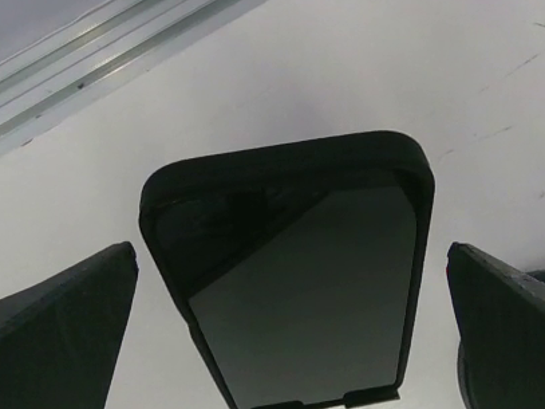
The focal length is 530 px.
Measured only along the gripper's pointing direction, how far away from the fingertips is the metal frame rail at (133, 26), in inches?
Looks like 8.7 in.
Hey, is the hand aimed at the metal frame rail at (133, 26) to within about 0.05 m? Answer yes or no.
No
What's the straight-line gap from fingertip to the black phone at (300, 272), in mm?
About 8 mm.
